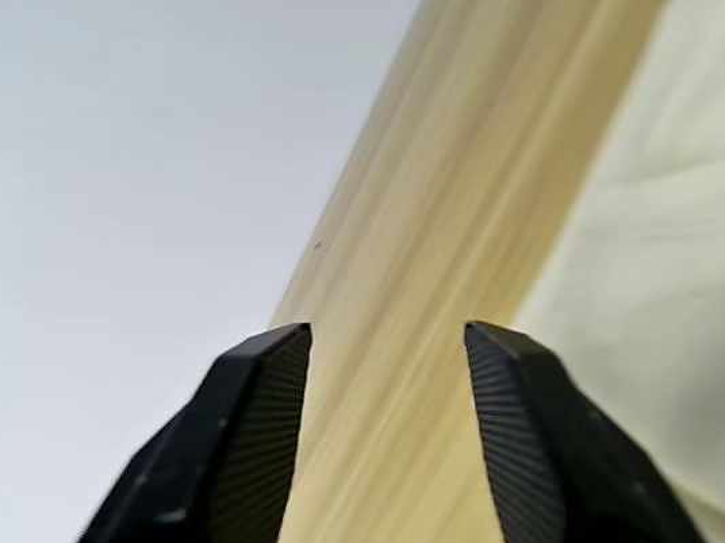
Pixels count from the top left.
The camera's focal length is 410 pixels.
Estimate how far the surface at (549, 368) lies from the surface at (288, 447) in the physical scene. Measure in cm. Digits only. 5.0
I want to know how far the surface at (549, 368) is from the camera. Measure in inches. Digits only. 2.6
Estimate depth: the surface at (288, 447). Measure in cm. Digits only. 7.7
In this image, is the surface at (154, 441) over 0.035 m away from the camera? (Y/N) Y
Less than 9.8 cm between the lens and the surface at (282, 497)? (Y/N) Y
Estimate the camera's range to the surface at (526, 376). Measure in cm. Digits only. 6.6
